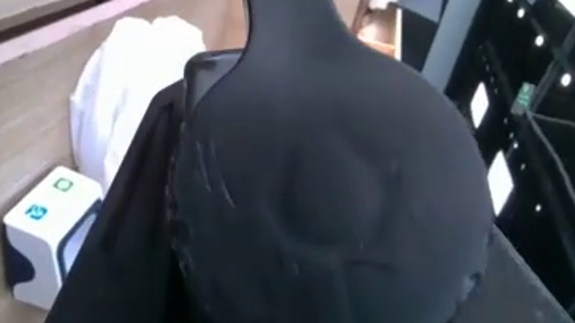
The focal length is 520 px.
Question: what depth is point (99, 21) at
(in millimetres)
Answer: around 498 millimetres

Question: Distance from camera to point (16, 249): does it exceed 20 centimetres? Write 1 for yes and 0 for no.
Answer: 1

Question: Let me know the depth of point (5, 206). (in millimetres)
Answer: around 455 millimetres

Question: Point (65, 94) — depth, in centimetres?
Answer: around 49.0 centimetres

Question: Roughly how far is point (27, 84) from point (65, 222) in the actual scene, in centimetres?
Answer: around 13.0 centimetres

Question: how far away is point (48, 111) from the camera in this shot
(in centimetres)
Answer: around 46.8 centimetres

